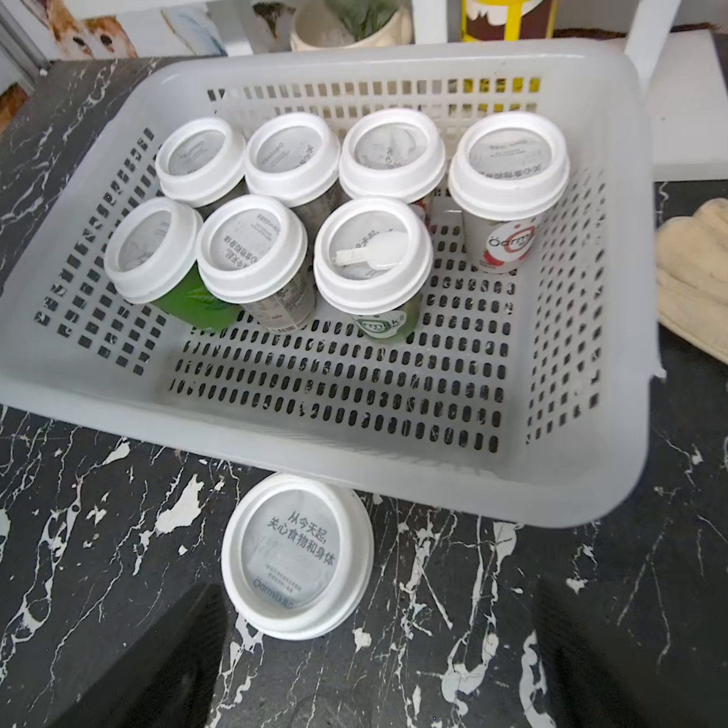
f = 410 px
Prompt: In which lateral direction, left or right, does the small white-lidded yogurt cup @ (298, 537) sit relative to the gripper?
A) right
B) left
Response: B

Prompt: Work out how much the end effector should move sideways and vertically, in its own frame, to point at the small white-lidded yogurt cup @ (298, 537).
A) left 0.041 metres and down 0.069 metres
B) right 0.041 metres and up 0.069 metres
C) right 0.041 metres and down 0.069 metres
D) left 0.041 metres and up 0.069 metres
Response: A

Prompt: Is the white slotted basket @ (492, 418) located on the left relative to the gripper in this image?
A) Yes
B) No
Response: B

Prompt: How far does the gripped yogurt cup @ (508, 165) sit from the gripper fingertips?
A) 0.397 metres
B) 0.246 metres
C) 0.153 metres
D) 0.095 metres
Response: B

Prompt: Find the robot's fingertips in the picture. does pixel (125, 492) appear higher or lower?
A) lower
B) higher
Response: B

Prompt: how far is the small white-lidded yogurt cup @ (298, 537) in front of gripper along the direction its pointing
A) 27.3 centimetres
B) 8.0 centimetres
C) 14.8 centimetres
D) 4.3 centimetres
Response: B

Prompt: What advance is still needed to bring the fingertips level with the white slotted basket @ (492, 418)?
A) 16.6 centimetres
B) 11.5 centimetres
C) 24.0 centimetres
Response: A

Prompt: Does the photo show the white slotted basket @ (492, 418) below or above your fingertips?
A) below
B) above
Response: B

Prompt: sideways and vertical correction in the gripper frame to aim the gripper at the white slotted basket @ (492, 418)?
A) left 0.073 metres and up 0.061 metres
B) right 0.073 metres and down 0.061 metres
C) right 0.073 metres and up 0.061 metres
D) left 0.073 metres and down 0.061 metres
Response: B

